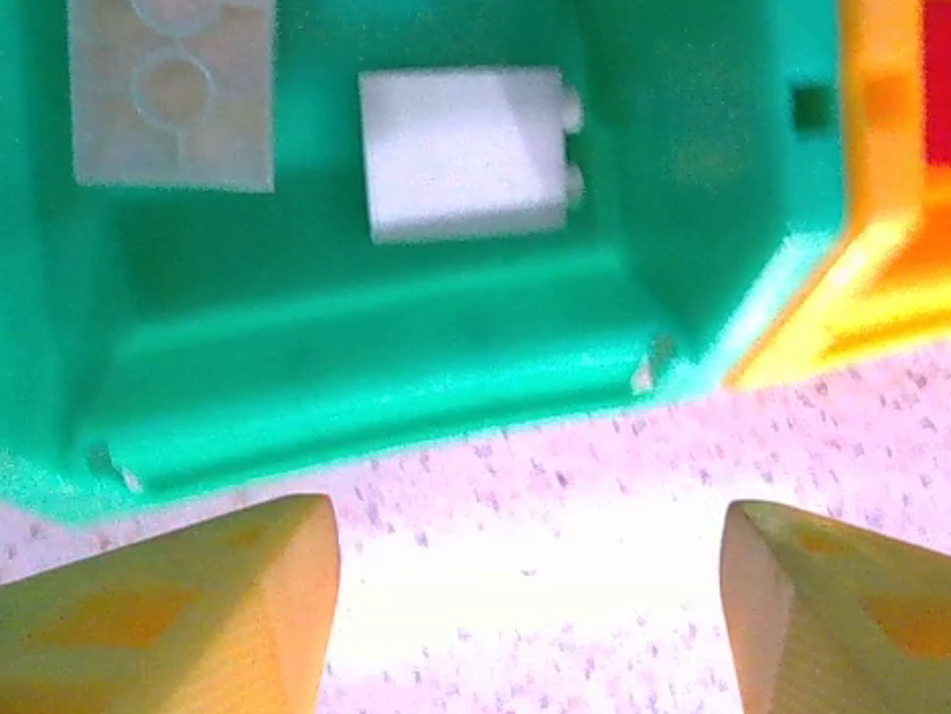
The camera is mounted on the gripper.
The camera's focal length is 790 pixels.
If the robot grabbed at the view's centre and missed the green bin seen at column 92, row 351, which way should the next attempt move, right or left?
left
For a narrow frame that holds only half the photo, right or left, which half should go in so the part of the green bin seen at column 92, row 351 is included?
left
